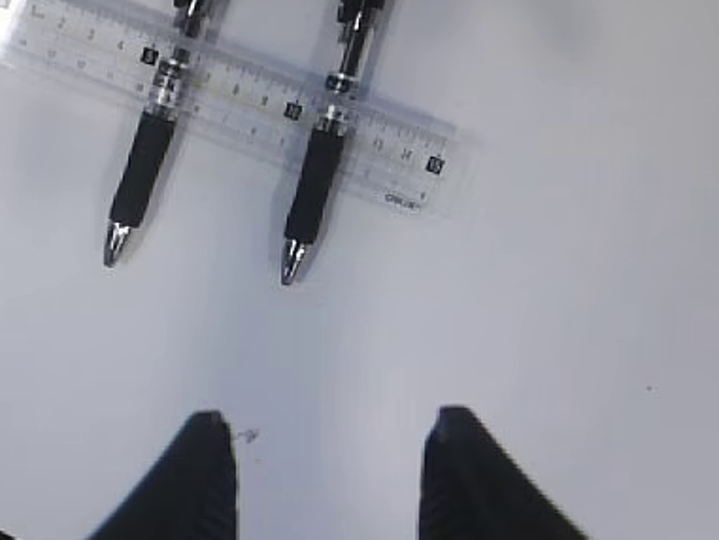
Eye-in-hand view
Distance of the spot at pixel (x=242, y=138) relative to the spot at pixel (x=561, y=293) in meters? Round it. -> Roughly 0.12 meters.
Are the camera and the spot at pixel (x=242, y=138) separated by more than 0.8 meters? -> No.
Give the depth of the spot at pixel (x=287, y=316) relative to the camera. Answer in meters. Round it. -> Estimated at 0.32 meters.
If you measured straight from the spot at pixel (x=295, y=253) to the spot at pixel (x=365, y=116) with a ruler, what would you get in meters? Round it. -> That's roughly 0.05 meters.
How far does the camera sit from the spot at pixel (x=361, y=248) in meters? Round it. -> Looks like 0.32 meters.
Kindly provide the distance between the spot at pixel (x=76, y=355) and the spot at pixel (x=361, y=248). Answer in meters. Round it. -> Roughly 0.11 meters.
